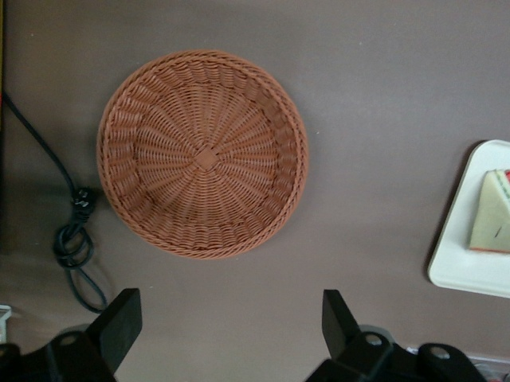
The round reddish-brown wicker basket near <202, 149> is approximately 29.0 cm in width.
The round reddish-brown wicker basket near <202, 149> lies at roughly 46.7 cm from the camera.
